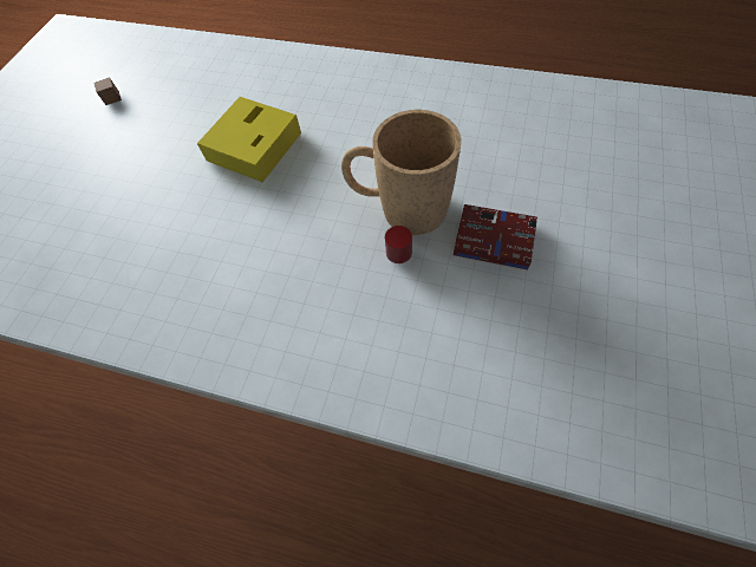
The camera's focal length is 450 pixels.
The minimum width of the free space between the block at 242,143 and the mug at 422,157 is 12.0 centimetres.
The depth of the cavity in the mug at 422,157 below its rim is 10.7 centimetres.
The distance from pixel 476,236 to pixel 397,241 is 8.9 centimetres.
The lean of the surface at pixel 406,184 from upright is 1 deg.
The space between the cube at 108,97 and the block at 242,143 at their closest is 19.5 centimetres.
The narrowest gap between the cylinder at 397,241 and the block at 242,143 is 19.1 centimetres.
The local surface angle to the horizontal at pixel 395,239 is 1 deg.
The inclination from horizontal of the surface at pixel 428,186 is 89 deg.
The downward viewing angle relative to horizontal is 62 deg.
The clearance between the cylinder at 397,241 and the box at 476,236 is 4.6 centimetres.
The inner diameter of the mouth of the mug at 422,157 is 7.8 centimetres.
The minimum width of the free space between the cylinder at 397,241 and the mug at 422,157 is 0.8 centimetres.
